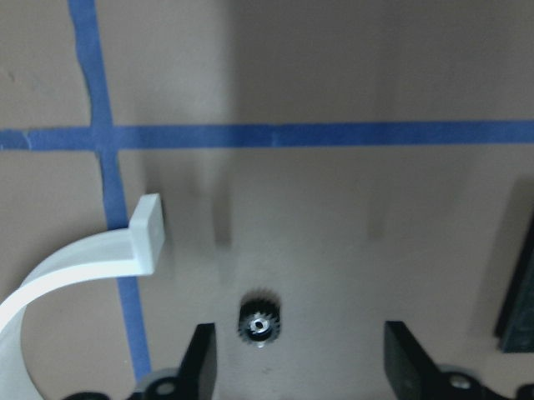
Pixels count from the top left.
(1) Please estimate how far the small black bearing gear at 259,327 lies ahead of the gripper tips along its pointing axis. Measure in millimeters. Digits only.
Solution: 32
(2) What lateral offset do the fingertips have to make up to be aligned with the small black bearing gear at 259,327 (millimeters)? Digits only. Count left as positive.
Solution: 18
